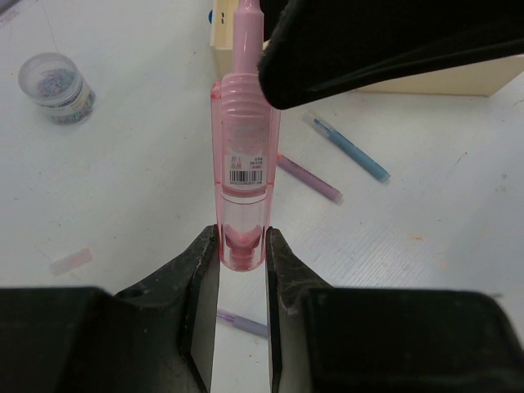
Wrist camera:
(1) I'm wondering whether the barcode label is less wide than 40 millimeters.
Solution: yes
